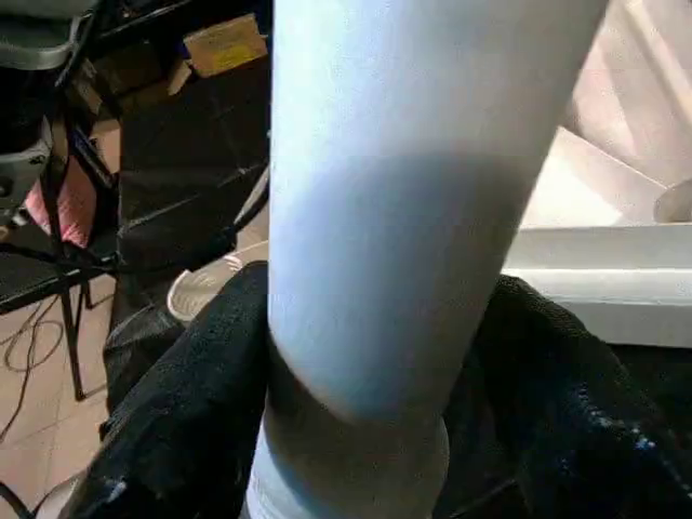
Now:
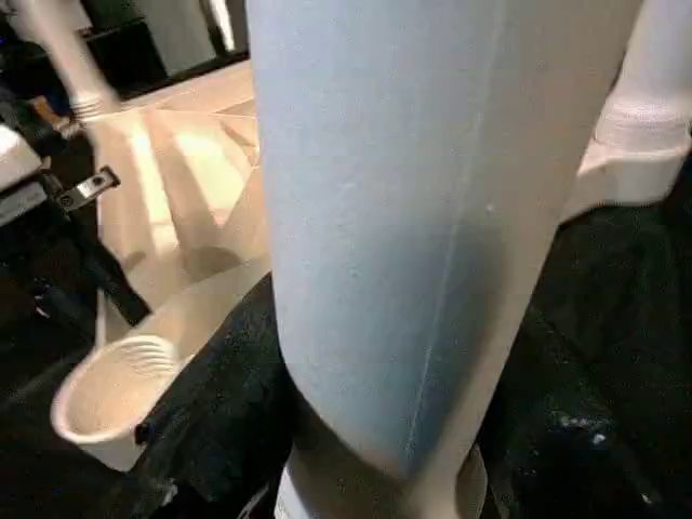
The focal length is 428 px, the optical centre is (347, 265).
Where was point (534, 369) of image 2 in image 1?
on the gripper
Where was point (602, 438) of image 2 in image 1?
on the gripper
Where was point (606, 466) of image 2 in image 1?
on the gripper
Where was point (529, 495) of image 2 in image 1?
on the gripper
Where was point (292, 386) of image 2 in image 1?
on the gripper
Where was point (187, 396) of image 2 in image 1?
on the gripper
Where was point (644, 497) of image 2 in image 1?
on the gripper
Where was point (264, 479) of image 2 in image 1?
on the gripper
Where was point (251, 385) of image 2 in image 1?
on the gripper
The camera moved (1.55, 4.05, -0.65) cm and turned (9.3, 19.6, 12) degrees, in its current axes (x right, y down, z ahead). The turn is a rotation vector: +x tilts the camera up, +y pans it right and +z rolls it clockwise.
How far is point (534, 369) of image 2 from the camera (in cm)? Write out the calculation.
Match in image 1: it moves with the camera, so can't triangulate
Depth by eye: about 7.3 cm
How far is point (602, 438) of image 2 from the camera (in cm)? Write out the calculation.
Match in image 1: it moves with the camera, so can't triangulate
Depth by eye: about 6.0 cm
